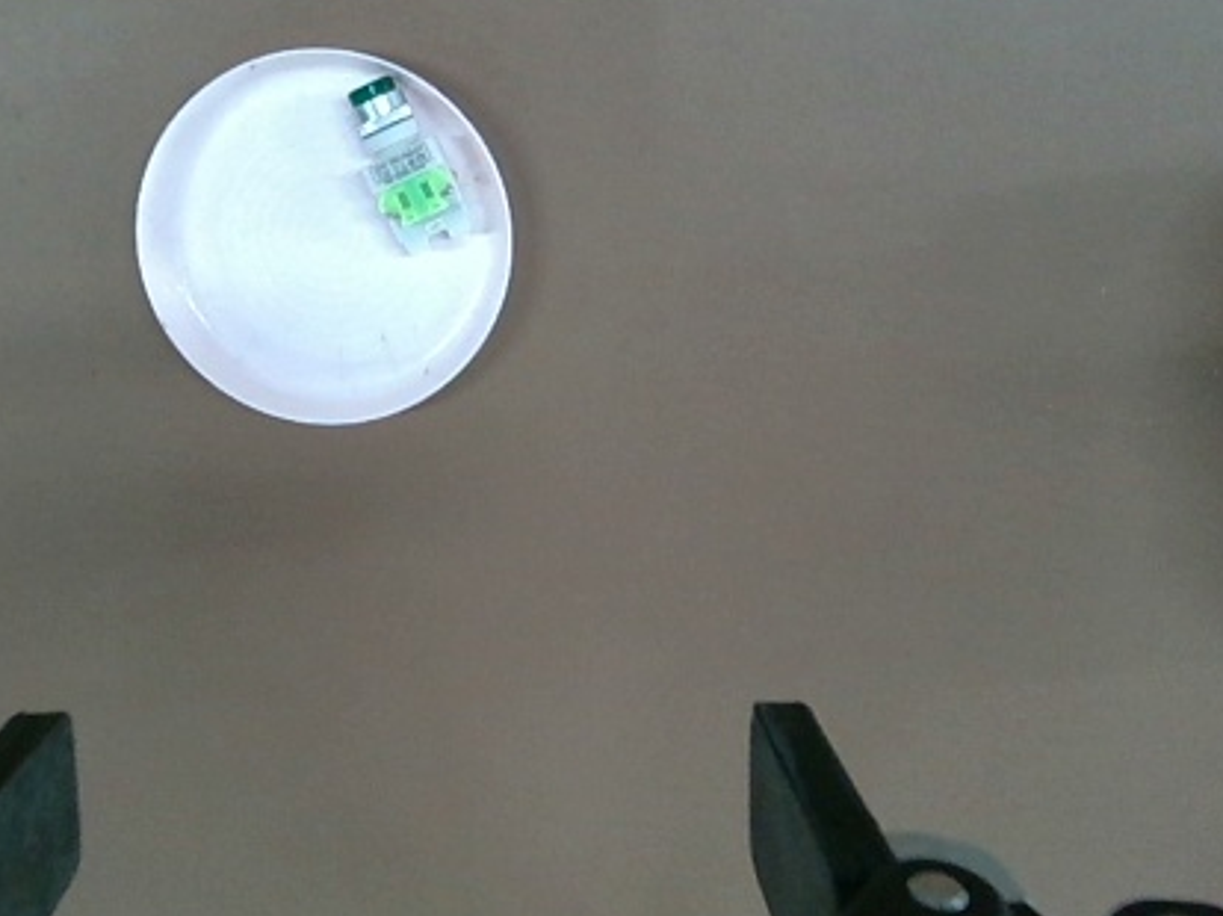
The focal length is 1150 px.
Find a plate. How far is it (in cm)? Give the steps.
Location: (285, 288)
Edges: (189, 100), (460, 372)
Apparent size = √((460 − 189)² + (372 − 100)²) = 384 px
Physical size ≈ 18.7 cm
Distance from the camera = focal length × physical size ÷ apparent size = 1150 × 18.7 ÷ 384 = 56.0 cm
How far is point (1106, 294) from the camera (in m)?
0.560
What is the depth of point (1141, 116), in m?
0.544
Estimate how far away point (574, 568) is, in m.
0.600
